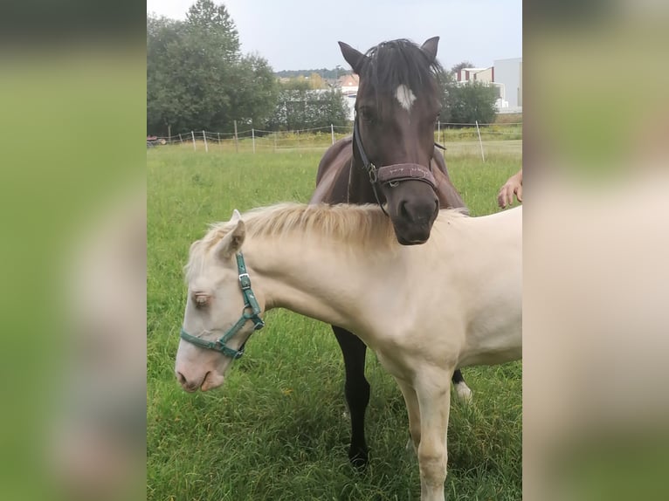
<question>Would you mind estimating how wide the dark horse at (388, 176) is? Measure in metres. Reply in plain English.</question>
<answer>0.51 metres or so.</answer>
